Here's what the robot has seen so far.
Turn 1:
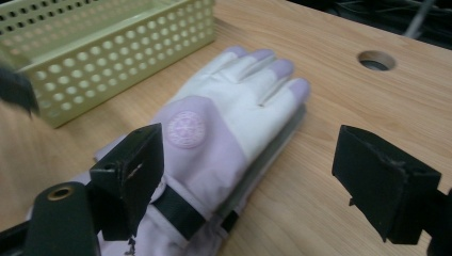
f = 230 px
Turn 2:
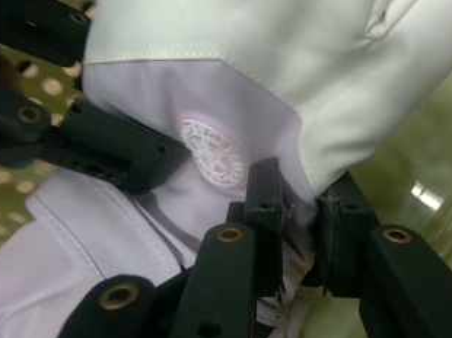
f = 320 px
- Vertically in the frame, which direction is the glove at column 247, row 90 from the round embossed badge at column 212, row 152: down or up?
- Up
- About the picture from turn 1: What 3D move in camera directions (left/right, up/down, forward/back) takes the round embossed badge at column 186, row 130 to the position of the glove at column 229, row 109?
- Right 3.1 cm, up 1.7 cm, forward 2.1 cm
